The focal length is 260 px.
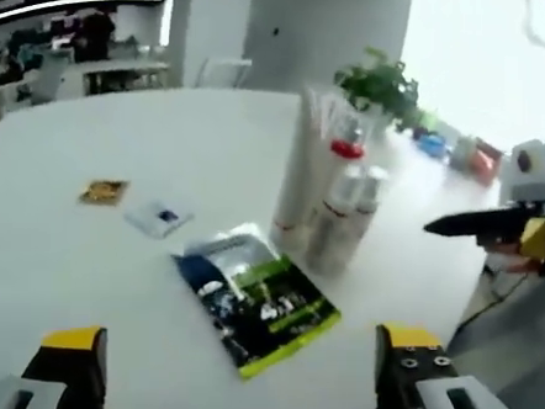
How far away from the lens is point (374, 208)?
26.4 cm

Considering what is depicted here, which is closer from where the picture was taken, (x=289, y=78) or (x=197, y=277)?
(x=197, y=277)

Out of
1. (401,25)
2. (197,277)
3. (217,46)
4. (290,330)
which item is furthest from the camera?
(217,46)

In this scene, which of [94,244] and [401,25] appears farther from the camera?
[401,25]

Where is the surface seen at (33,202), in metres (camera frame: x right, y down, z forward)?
(-0.343, -0.005, 0.264)

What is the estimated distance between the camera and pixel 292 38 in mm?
2824

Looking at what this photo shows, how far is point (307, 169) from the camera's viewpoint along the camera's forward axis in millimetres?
257

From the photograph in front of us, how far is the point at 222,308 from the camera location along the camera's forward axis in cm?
22.1

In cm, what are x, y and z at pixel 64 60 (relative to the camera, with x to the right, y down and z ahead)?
(-145.7, -108.6, 124.3)

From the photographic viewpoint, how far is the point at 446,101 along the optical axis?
1.818 meters

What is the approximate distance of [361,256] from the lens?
333 millimetres

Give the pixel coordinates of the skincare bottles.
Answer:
[333,194]

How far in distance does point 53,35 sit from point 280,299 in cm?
523.8

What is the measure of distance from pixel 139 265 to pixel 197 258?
0.205ft

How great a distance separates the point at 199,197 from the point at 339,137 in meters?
0.208

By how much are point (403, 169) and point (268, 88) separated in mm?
3077

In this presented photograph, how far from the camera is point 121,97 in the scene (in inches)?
30.93

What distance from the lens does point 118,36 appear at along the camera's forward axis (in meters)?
3.293

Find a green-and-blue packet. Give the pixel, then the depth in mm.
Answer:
(259, 298), 239 mm

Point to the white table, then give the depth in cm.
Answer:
(19, 237), 20.8 cm
